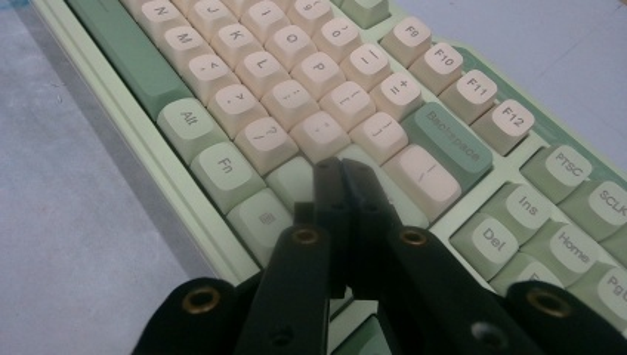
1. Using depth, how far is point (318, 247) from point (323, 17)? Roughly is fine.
about 12cm
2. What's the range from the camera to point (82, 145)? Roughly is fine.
about 13cm
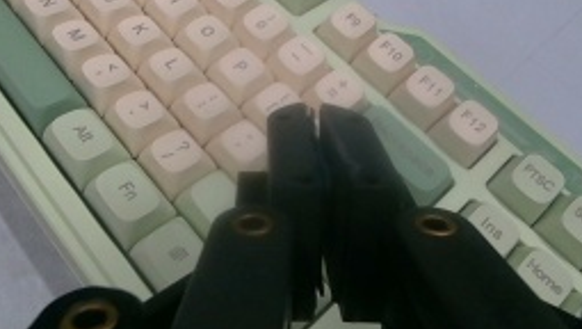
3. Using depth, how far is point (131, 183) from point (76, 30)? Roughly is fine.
about 6cm
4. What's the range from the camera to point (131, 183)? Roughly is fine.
about 14cm
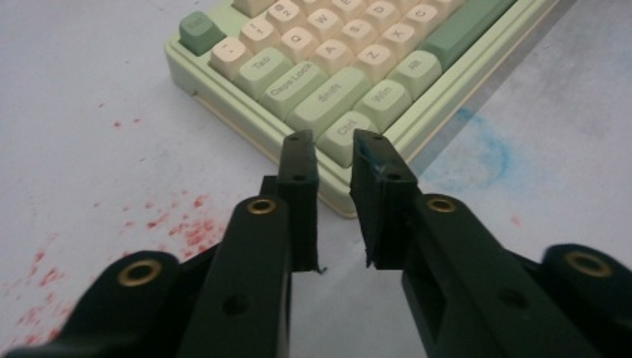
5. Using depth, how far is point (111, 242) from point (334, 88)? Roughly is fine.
about 13cm
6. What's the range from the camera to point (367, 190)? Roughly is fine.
about 9cm
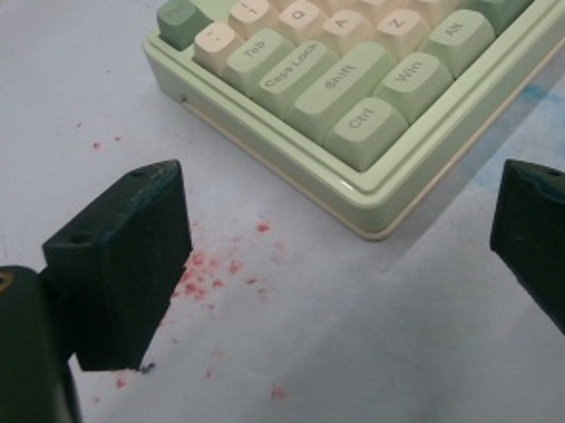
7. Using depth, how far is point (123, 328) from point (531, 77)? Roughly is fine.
about 16cm
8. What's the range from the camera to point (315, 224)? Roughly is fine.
about 15cm
